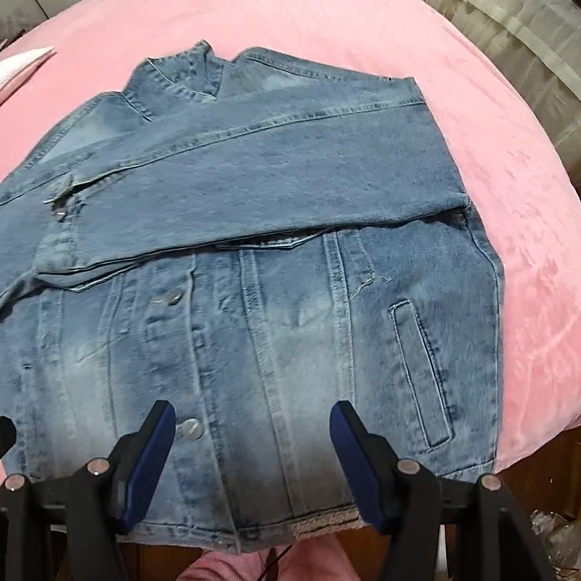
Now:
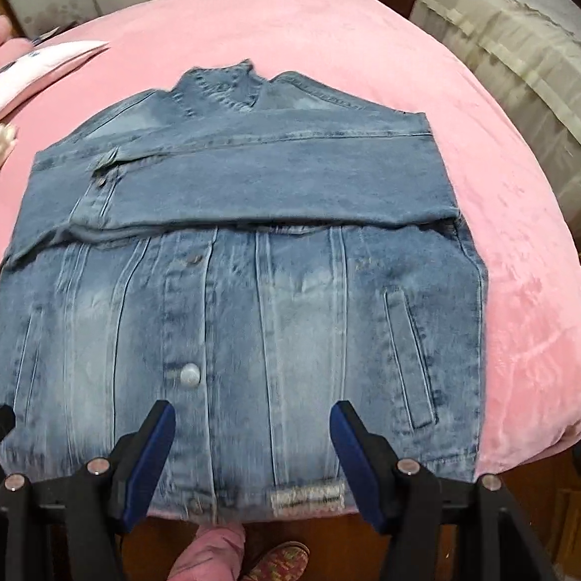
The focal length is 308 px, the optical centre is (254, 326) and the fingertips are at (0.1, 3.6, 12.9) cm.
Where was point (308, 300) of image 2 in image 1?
[307, 333]
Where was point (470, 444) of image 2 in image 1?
[487, 453]
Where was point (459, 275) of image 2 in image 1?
[473, 278]
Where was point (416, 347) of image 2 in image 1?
[429, 363]
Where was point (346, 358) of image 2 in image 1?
[356, 391]
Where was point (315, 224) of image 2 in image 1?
[305, 233]
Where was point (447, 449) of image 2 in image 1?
[464, 460]
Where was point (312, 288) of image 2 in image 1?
[311, 320]
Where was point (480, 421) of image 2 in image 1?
[497, 428]
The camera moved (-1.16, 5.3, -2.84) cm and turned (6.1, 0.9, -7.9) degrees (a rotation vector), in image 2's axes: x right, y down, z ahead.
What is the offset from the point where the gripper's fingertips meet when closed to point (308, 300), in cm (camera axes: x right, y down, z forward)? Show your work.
Match in image 1: (307, 333)
Lens distortion: small
With the camera's turn undone = (307, 333) rotated by (-6.1, -0.9, 7.9) degrees = (299, 373)
Disparity in y = 373 − 300 = 73 px
Pixels from centre = 373 − 326 = 47 px
Depth = (focal length × move down − pixels from centre × move ahead) / disparity = (308 × 5.3 − 47 × (-2.84)) / 73 = (1632.4 − (-133.48)) / 73 = 1765.88 / 73 = 24.2 cm
Right of the camera = (x − centre x) × depth / focal length = (308 − 254) × 24.2 / 308 = 4.2 cm
Down from the camera = (y − centre y) × depth / focal length = (300 − 326) × 24.2 / 308 = -2.0 cm
Offset = (right, down, depth) − fingertips = (4.2, -2.0, 24.2) − (0.1, 3.6, 12.9) = (4.1, -5.6, 11.3) cm
Would the fingertips close on that exact spot? no
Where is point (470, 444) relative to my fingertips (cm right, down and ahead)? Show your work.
Match in image 1: (487, 453)
Lens distortion: too large to triangulate
Estimated depth ≈ 22.4 cm
Right of the camera ≈ 20.6 cm
Down from the camera ≈ 11.3 cm
Offset = (right, down, depth) − fingertips = (20.6, 11.3, 22.4) − (0.1, 3.6, 12.9) = (20.5, 7.7, 9.5) cm
Would the fingertips close on that exact spot? no
